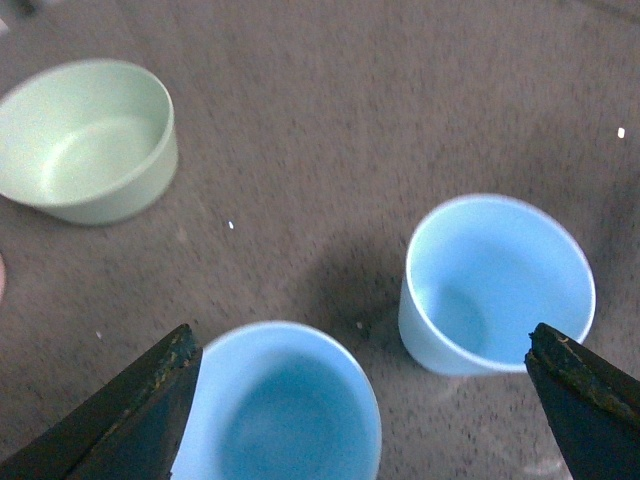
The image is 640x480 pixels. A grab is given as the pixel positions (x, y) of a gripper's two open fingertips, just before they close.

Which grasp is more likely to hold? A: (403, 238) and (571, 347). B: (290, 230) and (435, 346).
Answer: A

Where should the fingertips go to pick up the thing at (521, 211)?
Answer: [[409, 233], [559, 368]]

